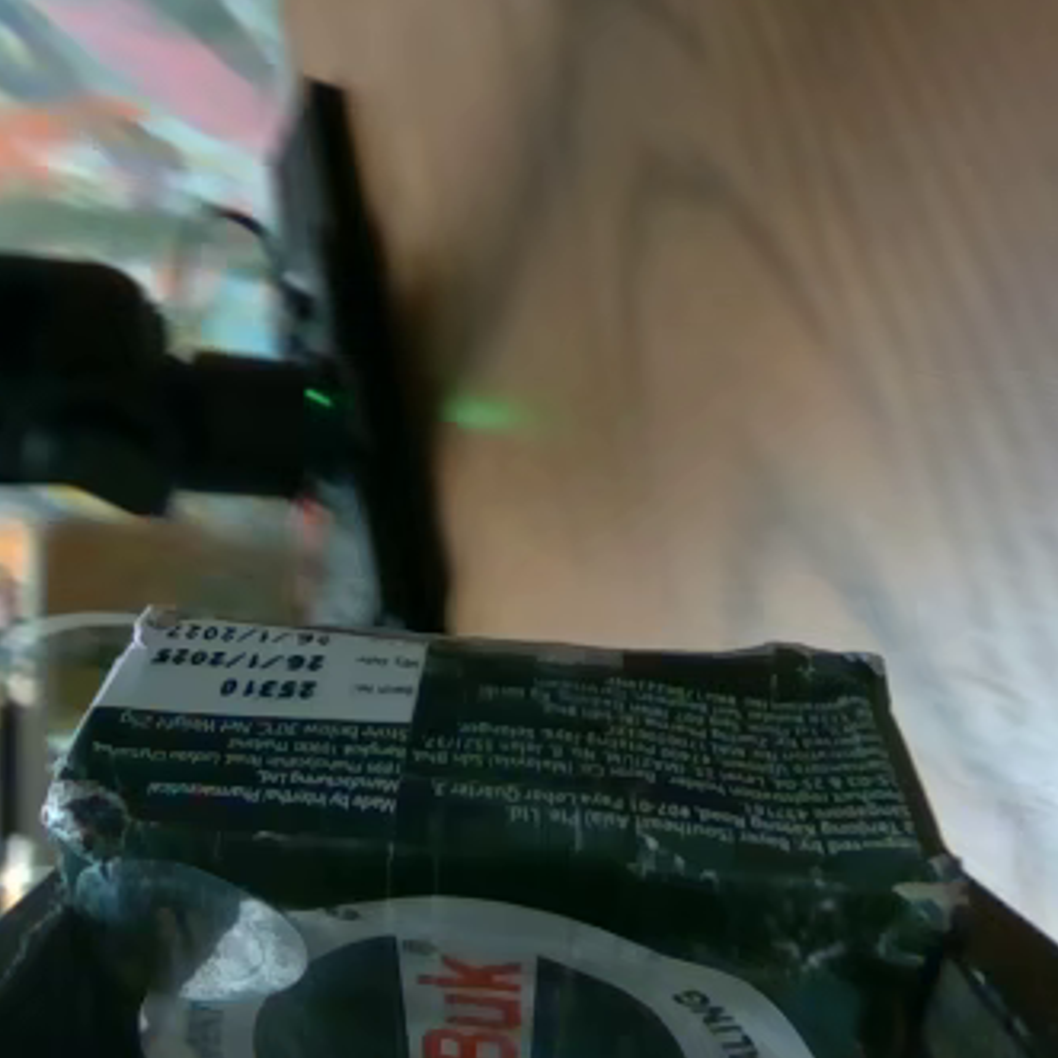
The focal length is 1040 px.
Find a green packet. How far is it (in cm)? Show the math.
Pixel: (538, 874)
Endpoints: (62, 861), (950, 861)
Size in the image = 950 − 62 = 888 px
Real size ≈ 5.9 cm
Depth = focal length × real size ÷ size in the image = 1040 × 5.9 ÷ 888 = 6.9 cm
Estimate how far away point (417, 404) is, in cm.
44.3
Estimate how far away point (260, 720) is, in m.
0.076
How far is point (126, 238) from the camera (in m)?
1.094
